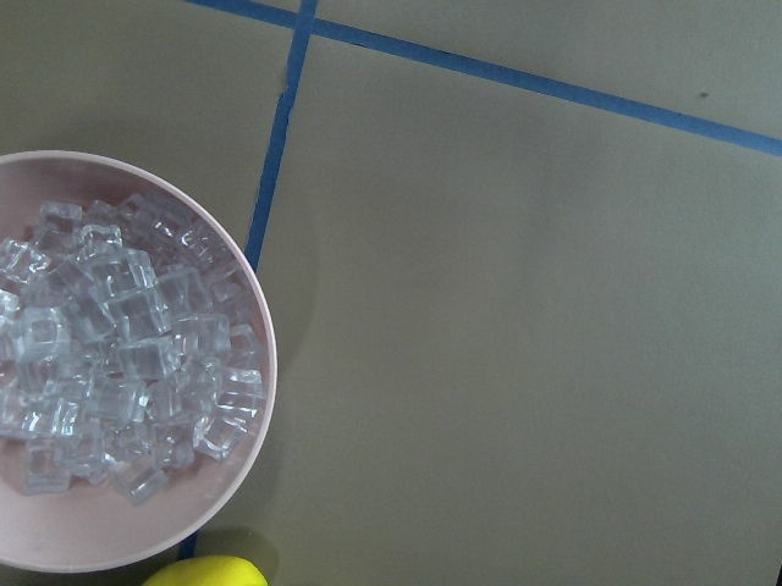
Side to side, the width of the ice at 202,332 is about 29 millimetres.
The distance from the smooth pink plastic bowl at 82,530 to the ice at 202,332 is 123 millimetres.
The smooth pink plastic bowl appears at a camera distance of 301 millimetres.
